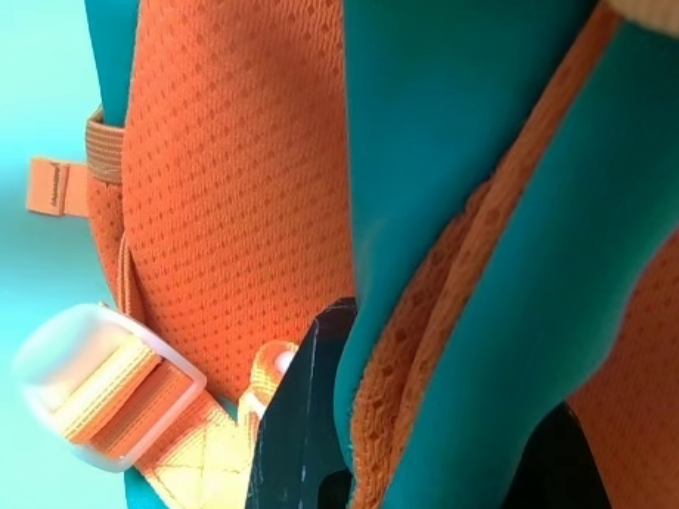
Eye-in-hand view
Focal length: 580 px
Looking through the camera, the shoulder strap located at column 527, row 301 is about 6 cm away.
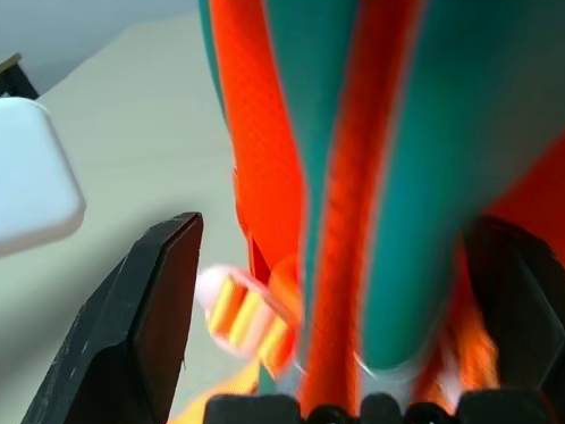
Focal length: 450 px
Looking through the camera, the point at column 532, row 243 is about 10 cm away.
